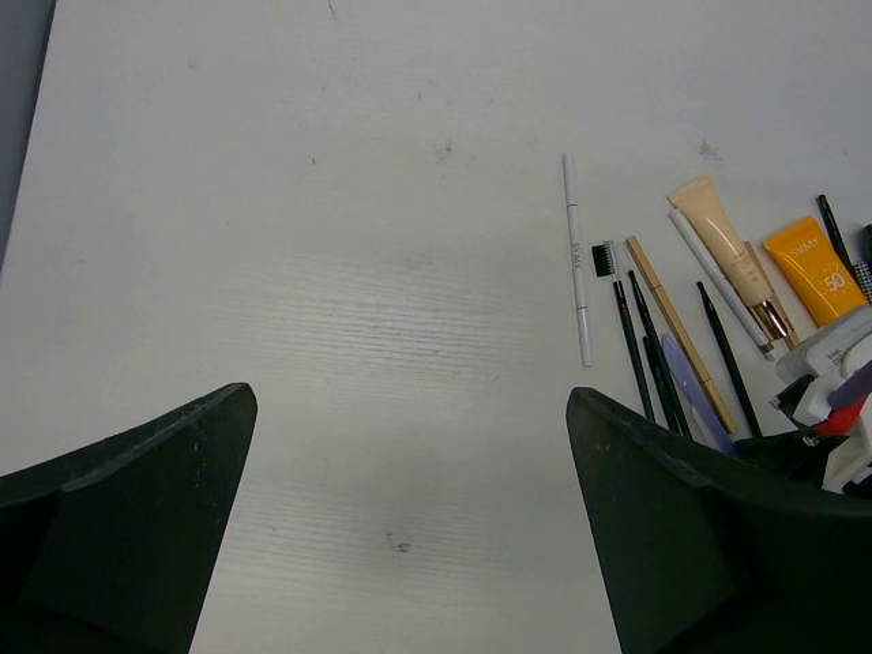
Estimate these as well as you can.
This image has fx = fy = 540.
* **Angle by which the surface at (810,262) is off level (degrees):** 8
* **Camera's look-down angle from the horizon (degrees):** 82
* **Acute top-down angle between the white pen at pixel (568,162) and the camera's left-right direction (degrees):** 87
